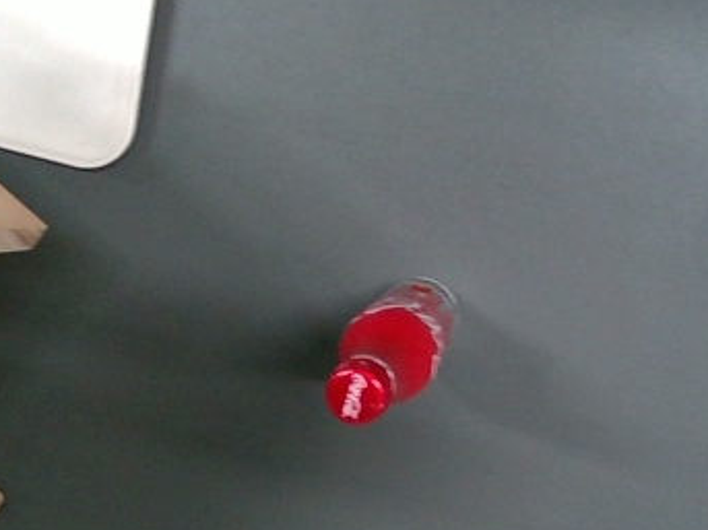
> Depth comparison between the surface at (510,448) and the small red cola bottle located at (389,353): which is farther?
The surface at (510,448).
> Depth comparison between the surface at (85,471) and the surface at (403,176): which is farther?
The surface at (85,471).
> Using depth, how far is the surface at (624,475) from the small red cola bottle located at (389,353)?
9.3 inches.
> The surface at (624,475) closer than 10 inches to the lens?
No.
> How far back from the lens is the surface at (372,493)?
21.8 inches.
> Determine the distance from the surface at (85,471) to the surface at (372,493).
8.4 inches.
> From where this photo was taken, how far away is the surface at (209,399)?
22.6 inches.
